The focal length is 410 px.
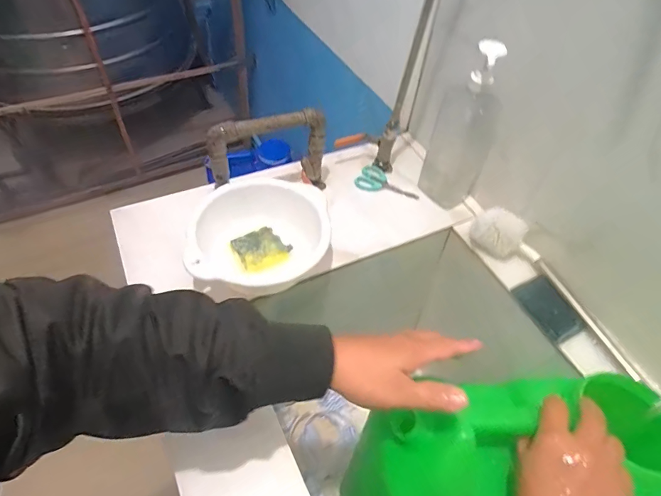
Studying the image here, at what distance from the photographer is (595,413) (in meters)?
0.413

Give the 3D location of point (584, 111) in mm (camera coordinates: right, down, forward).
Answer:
(338, -182, 551)

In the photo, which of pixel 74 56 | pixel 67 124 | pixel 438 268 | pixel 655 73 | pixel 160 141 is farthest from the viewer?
pixel 160 141

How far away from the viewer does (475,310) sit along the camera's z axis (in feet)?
2.315

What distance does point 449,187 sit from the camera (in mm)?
773

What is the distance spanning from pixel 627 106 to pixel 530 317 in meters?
0.316

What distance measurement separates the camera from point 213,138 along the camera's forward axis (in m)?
0.601

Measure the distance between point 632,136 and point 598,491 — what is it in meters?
0.414

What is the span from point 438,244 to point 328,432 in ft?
1.574

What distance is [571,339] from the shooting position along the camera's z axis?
614 mm

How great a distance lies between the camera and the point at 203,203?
24.97 inches

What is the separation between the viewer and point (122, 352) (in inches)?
11.61

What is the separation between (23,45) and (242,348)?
1.690 metres

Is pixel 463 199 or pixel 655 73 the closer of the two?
pixel 655 73

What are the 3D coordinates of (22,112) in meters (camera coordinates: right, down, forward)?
(-1.131, -0.497, 1.520)

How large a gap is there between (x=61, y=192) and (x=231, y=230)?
61.48 inches

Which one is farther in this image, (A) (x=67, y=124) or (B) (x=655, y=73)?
(A) (x=67, y=124)

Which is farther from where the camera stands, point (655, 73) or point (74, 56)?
point (74, 56)

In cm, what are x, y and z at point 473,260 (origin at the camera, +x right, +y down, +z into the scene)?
(24.9, 2.2, 72.1)

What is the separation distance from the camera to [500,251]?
0.688m

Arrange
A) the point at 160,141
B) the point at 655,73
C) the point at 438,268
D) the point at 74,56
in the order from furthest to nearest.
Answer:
1. the point at 160,141
2. the point at 74,56
3. the point at 438,268
4. the point at 655,73

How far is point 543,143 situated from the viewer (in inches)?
23.91

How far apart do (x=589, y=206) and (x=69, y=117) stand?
182.9 centimetres
